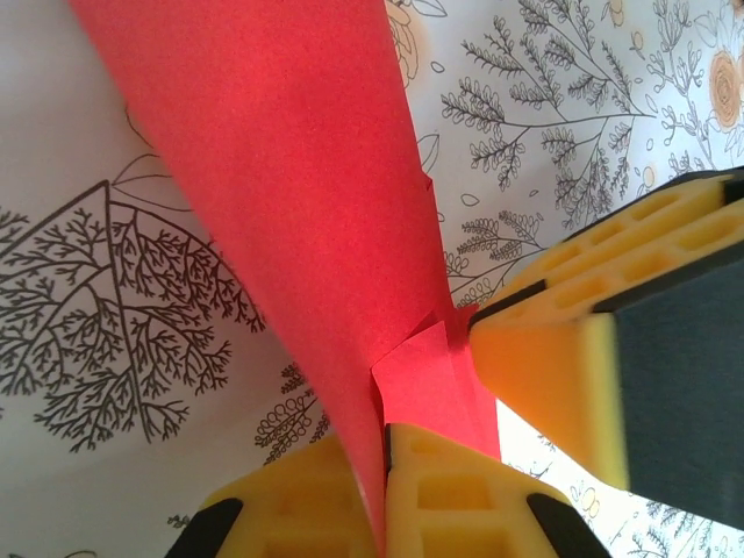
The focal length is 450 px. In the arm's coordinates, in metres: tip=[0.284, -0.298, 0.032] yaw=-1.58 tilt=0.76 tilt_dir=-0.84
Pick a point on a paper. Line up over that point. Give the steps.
Paper: at (278, 164)
Spot straight below the gripper: (344, 426)
Error right in the image ≈ -0.019 m
Error up in the image ≈ 0.059 m
Image right, in the arm's axes = (cos(yaw), sin(yaw)) = (cos(-1.58), sin(-1.58)) = (-0.009, -1.000)
Image up, in the arm's axes = (-sin(yaw), cos(yaw)) = (1.000, -0.009)
Move = error right × image right + error up × image up = -0.019 × (-0.009, -1.000) + 0.059 × (1.000, -0.009) = (0.059, 0.018) m
New position = tip + move = (0.284, -0.298) + (0.059, 0.018) = (0.343, -0.280) m
Length of the move = √(0.059² + 0.018²) = 0.062 m
Lined up before the move (within 0.02 m)? 0.062 ≥ 0.02, so no
